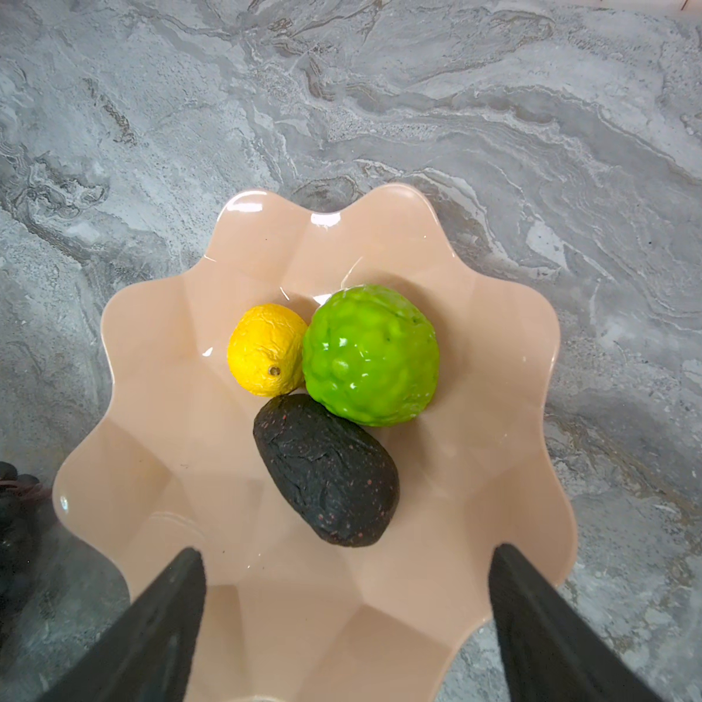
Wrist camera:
To crop the bumpy green ball at 372,357 out of the photo while keeping the dark avocado at 333,471, which edge should you trim from: top or bottom?
=> top
Which should a helper touch first if told to work through the objects from right to left in this photo, the small yellow fruit at 263,352 or the bumpy green ball at 372,357?
=> the bumpy green ball
